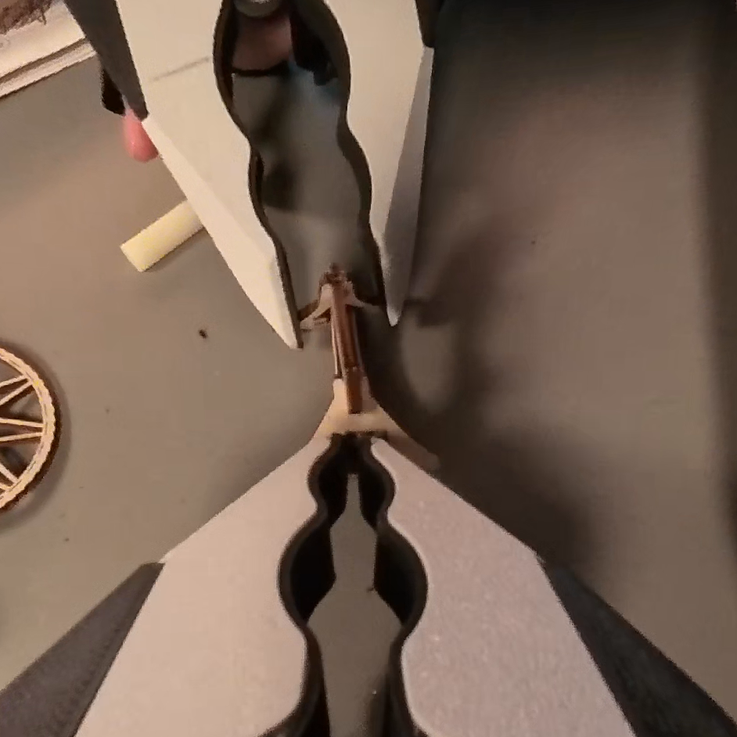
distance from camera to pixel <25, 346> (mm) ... 199
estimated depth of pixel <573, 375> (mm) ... 181
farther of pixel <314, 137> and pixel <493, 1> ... pixel <493, 1>
